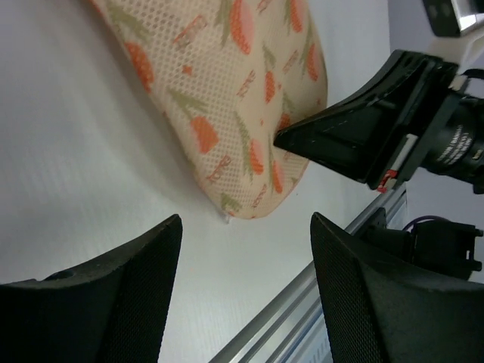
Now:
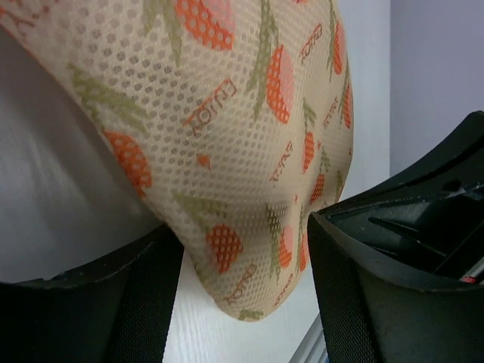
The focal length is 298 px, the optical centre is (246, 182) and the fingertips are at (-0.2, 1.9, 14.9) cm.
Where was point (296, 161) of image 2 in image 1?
[259, 89]
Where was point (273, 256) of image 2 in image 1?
[244, 157]
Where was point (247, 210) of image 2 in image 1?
[220, 112]
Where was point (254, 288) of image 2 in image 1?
[230, 177]
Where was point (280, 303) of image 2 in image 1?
[258, 211]
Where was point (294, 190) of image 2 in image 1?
[259, 113]
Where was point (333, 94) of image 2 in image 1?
[292, 47]
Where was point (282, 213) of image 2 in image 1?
[250, 126]
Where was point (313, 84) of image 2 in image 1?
[271, 33]
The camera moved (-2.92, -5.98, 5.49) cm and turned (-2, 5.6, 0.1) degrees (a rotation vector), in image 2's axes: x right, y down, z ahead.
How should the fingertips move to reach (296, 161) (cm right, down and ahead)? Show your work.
In image 1: (259, 89)
Lens distortion: small
With the camera's turn undone = (259, 89) rotated by (2, -5.6, -0.1) degrees = (230, 77)
Shift in y = 77 − 161 = -84 px
Pixels from centre = 77 − 182 = -105 px
Depth = (focal length × move down − pixels from centre × move ahead) / shift = (298 × (-5.98) − (-105) × 5.49) / (-84) = (-1782.04 − (-576.45)) / (-84) = -1205.59 / (-84) = 14.4 cm
Right of the camera = (x − centre x) × depth / focal length = (296 − 246) × 14.4 / 298 = 2.4 cm
Down from the camera = (y − centre y) × depth / focal length = (161 − 182) × 14.4 / 298 = -1.0 cm
From the fingertips = (right, down, depth) − fingertips = (2.4, -1.0, 14.4) − (-0.2, 1.9, 14.9) = (2.6, -2.9, -0.5) cm
Would the fingertips close on that exact spot? no
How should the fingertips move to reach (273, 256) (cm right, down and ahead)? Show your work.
In image 1: (244, 157)
Lens distortion: small
With the camera's turn undone = (244, 157) rotated by (2, -5.6, -0.1) degrees = (215, 146)
Shift in y = 146 − 256 = -110 px
Pixels from centre = 146 − 182 = -36 px
Depth = (focal length × move down − pixels from centre × move ahead) / shift = (298 × (-5.98) − (-36) × 5.49) / (-110) = (-1782.04 − (-197.64)) / (-110) = -1584.4 / (-110) = 14.4 cm
Right of the camera = (x − centre x) × depth / focal length = (273 − 246) × 14.4 / 298 = 1.3 cm
Down from the camera = (y − centre y) × depth / focal length = (256 − 182) × 14.4 / 298 = 3.6 cm
From the fingertips = (right, down, depth) − fingertips = (1.3, 3.6, 14.4) − (-0.2, 1.9, 14.9) = (1.5, 1.7, -0.5) cm
Would the fingertips close on that exact spot? yes
